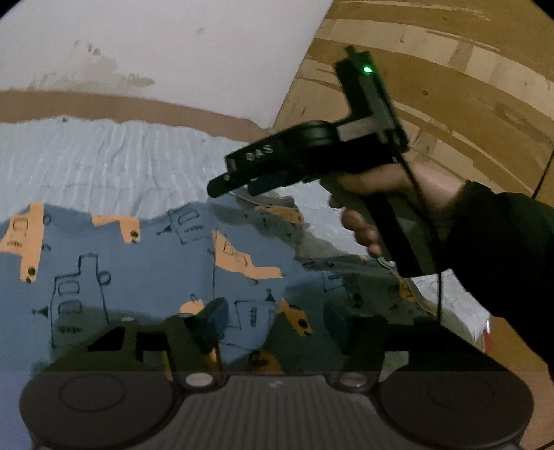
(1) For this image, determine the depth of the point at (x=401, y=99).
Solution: ~32.2 inches
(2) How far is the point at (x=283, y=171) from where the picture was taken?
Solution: ~8.1 inches
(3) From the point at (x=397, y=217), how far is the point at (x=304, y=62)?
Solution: ~55.7 inches
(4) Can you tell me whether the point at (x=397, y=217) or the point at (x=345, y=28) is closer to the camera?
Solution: the point at (x=397, y=217)
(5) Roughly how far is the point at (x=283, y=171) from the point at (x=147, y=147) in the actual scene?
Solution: ~12.1 inches
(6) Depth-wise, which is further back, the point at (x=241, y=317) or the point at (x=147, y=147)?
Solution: the point at (x=147, y=147)
